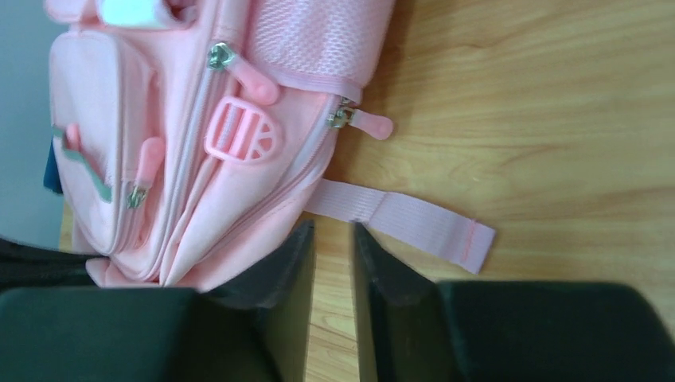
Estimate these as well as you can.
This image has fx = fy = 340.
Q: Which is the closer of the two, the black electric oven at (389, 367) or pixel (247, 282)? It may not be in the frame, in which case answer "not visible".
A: not visible
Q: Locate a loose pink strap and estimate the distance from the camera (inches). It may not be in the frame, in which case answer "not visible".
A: (405, 218), 8 inches
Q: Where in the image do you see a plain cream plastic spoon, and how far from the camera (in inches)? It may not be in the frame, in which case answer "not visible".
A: not visible
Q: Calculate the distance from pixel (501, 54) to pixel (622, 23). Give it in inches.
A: ~2 inches
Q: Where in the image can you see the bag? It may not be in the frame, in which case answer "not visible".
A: (183, 160)
